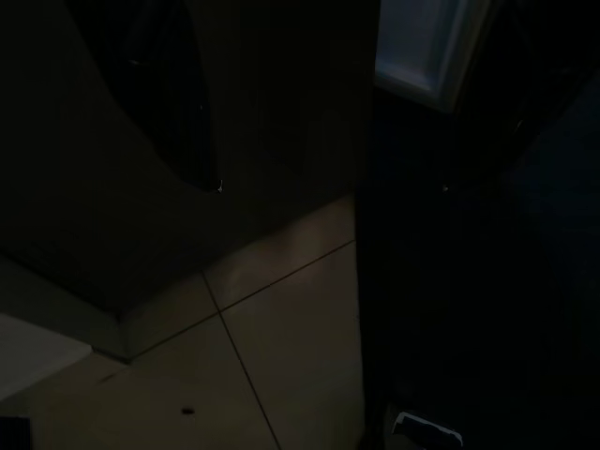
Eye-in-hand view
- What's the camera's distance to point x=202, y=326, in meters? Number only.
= 0.668
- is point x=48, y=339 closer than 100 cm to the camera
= yep
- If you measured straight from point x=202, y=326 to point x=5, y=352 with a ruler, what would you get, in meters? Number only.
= 0.288
